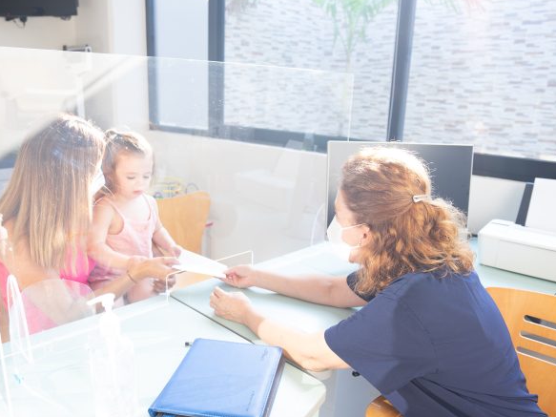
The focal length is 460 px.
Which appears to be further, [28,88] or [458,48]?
[458,48]

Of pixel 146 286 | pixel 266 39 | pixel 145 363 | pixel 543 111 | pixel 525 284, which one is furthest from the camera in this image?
pixel 266 39

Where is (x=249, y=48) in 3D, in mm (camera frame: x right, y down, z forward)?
(-186, -1030, 3052)

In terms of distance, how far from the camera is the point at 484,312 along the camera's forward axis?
1.03 m

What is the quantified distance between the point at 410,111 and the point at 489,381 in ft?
5.55

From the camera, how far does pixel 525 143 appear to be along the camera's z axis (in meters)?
2.11

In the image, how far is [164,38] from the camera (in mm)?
3453

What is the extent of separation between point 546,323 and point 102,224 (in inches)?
48.0

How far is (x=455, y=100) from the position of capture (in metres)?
2.30

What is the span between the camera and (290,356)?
1075 millimetres

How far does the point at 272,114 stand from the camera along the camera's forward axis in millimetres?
1826

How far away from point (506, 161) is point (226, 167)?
131 cm

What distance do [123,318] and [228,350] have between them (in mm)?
329

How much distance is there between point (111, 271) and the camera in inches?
43.7

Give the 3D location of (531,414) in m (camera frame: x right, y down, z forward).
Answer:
(0.58, 0.47, 1.03)

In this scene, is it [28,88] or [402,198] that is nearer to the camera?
[28,88]

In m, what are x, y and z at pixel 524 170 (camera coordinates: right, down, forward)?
(1.08, -0.16, 2.05)

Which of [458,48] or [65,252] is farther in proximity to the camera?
[458,48]

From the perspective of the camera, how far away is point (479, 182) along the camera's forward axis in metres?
2.17

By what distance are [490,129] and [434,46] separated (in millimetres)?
499

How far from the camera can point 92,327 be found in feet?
3.58

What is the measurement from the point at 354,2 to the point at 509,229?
1500 millimetres

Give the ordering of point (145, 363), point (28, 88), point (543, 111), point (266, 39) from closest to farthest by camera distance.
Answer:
point (28, 88)
point (145, 363)
point (543, 111)
point (266, 39)
